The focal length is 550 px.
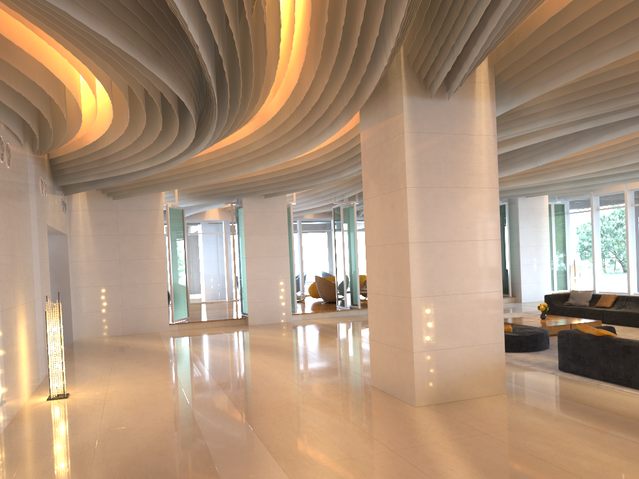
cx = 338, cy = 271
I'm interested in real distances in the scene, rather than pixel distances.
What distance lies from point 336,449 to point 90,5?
4076 mm

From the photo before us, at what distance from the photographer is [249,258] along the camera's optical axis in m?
15.3

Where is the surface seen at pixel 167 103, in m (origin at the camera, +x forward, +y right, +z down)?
(8.45, -2.61, -2.56)

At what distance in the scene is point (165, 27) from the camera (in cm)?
495

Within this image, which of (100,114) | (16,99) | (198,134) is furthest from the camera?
(100,114)

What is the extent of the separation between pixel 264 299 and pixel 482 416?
33.7ft

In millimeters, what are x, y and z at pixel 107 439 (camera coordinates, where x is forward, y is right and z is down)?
(5617, -2351, 1706)

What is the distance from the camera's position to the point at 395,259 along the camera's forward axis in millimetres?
6601

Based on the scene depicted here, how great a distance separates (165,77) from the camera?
5355 mm

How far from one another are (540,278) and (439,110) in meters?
13.8

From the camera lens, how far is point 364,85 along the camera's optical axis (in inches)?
248

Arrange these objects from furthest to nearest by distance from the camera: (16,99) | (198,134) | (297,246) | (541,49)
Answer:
(297,246) → (198,134) → (16,99) → (541,49)

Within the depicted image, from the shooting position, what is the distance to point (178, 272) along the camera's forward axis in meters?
15.3

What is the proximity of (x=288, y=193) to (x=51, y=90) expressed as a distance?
8150mm

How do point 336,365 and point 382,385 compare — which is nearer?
point 382,385

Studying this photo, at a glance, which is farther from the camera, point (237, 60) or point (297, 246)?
point (297, 246)

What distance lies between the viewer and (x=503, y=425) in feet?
18.1

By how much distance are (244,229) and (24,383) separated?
8435 mm

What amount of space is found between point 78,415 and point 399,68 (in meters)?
5.53

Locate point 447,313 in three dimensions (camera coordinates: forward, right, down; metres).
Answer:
(6.44, 1.27, 0.49)

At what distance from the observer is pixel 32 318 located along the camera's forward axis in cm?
819

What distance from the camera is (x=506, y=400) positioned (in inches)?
254

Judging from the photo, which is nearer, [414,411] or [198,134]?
[414,411]
